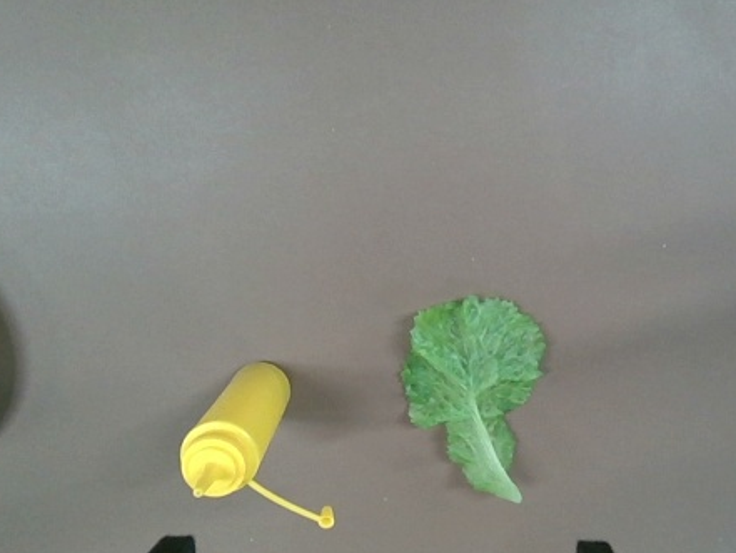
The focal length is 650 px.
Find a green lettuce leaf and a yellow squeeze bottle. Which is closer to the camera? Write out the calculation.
Green lettuce leaf: at (473, 363), depth: about 51.6 cm
Yellow squeeze bottle: at (224, 450), depth: about 38.0 cm
Comparison: 38.0 < 51.6
Closer to the camera: yellow squeeze bottle
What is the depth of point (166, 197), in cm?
48.8
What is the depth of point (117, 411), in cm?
52.4
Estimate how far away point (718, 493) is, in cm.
57.8
